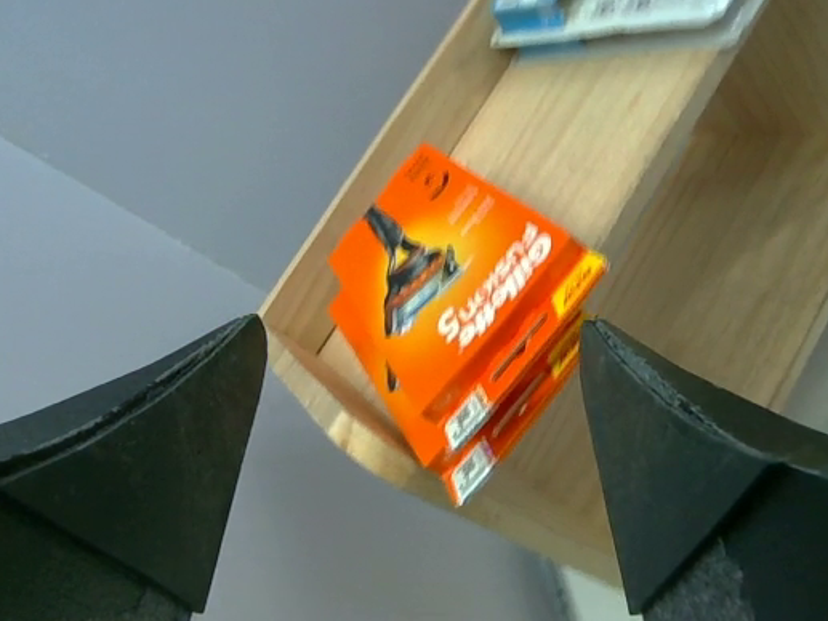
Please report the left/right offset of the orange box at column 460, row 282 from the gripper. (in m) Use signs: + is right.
0.011
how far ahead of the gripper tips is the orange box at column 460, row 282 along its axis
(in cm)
9.7
